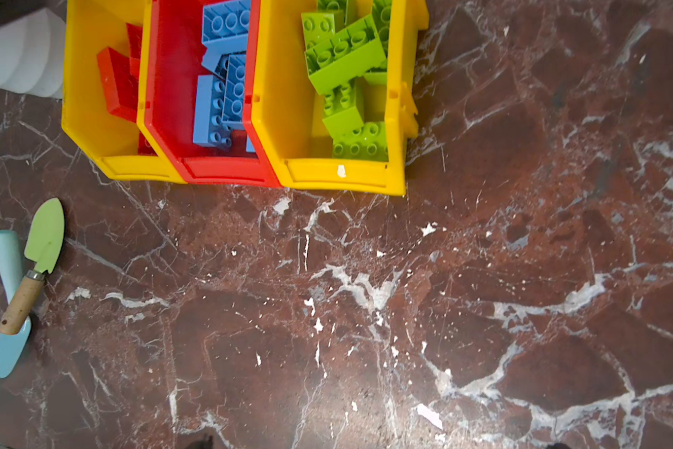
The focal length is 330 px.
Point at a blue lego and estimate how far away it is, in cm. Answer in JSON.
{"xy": [212, 132], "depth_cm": 34.3}
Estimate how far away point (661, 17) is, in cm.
24.4
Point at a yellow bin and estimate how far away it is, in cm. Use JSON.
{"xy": [287, 103], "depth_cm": 29.4}
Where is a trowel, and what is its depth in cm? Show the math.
Location: (47, 229)
Opposite edges: (14, 334), (58, 200)
Span in pixels = √((58 - 14)² + (334 - 200)²) = 141 px
True span ≈ 18.8 cm
Distance from the camera = focal length · true span / span in pixels = 330 · 18.8 / 141 = 44.0 cm
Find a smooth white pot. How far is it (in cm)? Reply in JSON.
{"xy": [17, 64], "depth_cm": 39.0}
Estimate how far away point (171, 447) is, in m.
0.409
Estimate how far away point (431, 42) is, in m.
0.299
